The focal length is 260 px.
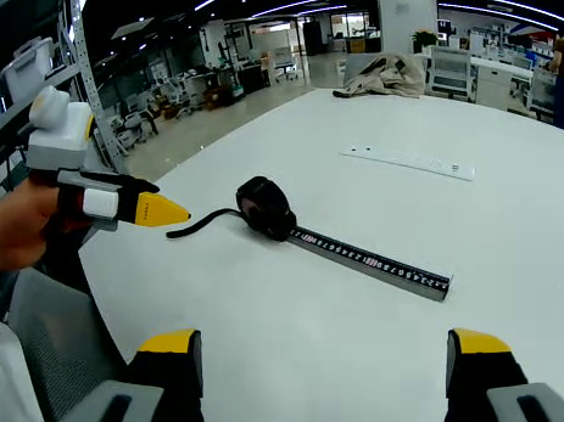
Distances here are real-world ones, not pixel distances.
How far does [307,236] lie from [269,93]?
4775 millimetres

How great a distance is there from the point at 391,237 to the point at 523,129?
0.704 m

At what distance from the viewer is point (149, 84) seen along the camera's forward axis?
16.526 ft

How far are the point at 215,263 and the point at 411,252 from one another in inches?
11.28

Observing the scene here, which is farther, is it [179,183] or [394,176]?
[179,183]

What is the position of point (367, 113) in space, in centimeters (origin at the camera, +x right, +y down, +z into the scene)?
(26.5, -31.6, 75.3)

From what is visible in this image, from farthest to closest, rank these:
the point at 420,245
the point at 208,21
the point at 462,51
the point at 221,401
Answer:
the point at 208,21
the point at 462,51
the point at 420,245
the point at 221,401

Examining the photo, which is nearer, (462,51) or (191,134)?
(462,51)

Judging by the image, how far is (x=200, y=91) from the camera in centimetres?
480.8

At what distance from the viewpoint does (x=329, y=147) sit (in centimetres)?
59.8

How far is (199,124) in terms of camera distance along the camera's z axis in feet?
12.910

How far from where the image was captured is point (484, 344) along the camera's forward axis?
0.070m

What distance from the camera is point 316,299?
0.967 ft

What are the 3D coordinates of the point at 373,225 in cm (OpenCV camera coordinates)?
(13.6, 2.2, 36.8)

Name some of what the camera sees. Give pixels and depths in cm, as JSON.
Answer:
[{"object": "blade", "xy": [374, 264], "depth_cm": 29.8}]

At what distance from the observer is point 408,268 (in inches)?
10.91

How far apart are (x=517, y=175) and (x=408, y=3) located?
19.183 ft

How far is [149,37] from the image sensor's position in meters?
4.602
